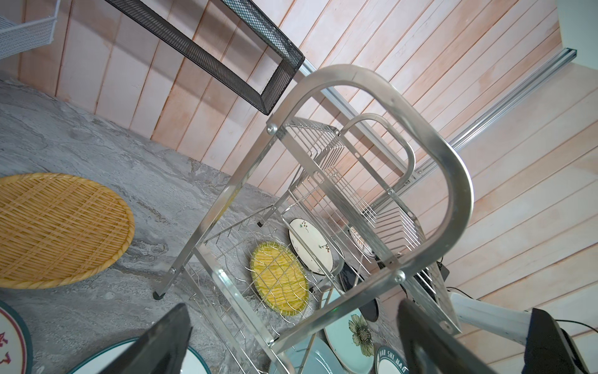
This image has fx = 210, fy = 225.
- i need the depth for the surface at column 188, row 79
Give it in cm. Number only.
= 51.4
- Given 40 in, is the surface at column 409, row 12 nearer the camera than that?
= Yes
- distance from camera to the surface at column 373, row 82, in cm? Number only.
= 15.2
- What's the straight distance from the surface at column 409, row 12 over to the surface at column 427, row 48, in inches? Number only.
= 4.8
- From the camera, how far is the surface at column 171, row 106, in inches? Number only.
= 21.2
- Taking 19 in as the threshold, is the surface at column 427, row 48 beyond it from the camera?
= Yes
